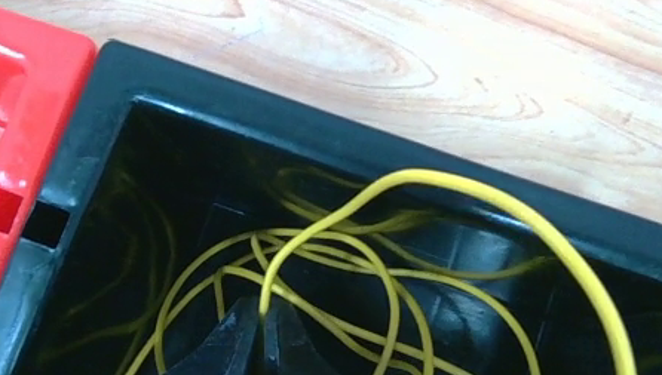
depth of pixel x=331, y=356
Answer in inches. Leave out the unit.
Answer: 6.7
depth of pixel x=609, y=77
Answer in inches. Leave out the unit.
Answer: 7.6
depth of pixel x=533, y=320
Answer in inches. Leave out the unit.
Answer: 6.6
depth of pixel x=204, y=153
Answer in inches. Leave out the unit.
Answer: 4.9
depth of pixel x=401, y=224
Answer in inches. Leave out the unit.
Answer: 5.5
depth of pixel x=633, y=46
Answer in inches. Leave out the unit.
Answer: 7.7
